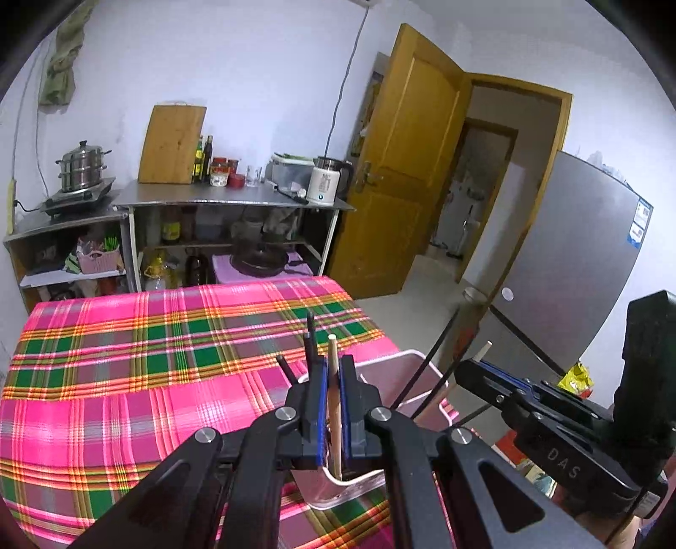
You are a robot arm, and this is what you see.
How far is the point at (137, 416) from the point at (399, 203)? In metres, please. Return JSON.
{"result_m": 1.736}
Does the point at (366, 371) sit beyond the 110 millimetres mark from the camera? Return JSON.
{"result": true}
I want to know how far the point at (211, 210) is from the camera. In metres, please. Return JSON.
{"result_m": 1.269}
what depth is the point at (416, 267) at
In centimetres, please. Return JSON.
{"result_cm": 290.3}
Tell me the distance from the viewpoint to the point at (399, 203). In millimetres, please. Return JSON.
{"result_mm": 1631}
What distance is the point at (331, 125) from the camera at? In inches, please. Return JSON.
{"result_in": 56.4}
